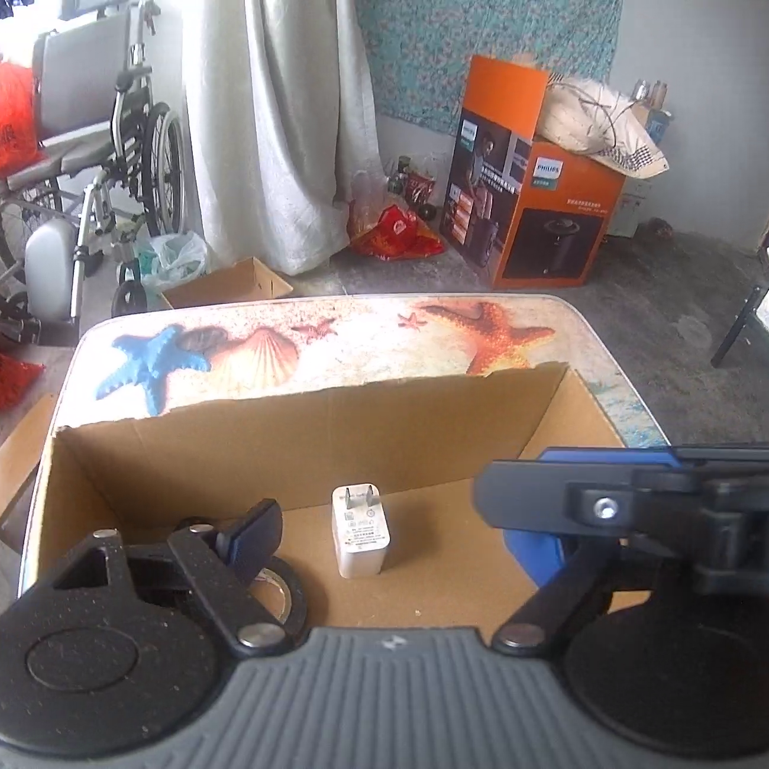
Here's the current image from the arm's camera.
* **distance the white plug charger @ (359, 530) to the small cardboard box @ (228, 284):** 111.4 cm
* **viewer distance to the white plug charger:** 24.9 cm
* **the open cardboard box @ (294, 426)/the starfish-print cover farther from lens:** the starfish-print cover
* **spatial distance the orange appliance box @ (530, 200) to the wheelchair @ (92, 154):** 123.7 cm
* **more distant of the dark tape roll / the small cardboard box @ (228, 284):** the small cardboard box
